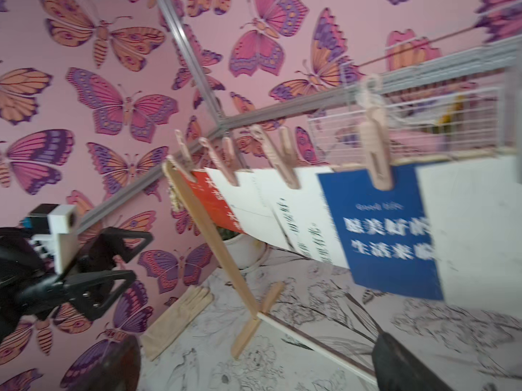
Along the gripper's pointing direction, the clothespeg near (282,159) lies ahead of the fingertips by 16.9cm.
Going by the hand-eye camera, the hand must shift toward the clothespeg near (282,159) up.
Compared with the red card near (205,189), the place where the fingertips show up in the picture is lower.
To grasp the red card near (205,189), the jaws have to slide left.
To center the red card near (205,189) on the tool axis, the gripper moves 8.8cm left and 6.6cm down.
